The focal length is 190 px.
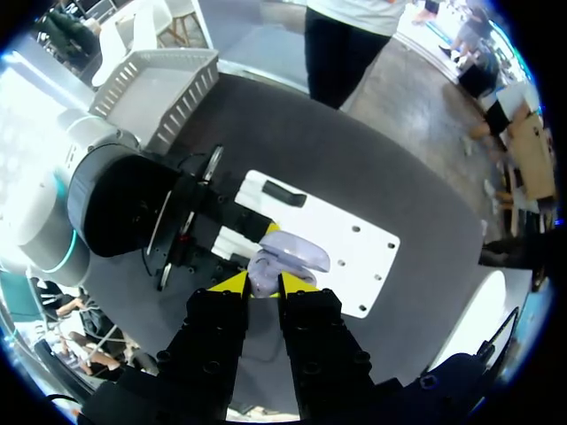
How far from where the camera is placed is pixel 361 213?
28.9cm

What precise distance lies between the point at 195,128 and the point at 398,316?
0.543 meters

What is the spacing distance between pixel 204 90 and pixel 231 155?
16.1 cm

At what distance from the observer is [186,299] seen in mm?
283

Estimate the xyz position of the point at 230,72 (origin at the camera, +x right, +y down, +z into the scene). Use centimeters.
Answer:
(-32.6, -105.8, 117.3)

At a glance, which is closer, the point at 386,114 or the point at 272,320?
the point at 272,320

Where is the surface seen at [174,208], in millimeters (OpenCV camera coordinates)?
(-70, 1, 122)

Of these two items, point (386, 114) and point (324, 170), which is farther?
point (386, 114)

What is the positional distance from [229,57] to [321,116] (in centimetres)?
141.1

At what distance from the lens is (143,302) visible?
0.927 ft

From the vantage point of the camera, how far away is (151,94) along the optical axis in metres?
0.333

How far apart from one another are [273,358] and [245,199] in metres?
0.299

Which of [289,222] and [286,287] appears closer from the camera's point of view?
[286,287]

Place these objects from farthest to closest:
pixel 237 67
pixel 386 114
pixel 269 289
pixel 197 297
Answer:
pixel 237 67 → pixel 386 114 → pixel 269 289 → pixel 197 297

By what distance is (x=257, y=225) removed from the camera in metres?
0.130

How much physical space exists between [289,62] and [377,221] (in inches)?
53.45

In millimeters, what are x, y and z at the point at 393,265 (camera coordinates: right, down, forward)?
(219, 106, 276)

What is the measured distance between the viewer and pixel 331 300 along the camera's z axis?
8.0 centimetres

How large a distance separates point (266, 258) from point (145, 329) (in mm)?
402

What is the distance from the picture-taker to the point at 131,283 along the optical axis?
0.942 ft

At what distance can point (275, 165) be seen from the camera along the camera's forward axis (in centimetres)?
30.2

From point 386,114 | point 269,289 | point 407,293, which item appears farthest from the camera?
point 386,114

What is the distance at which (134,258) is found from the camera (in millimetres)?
292
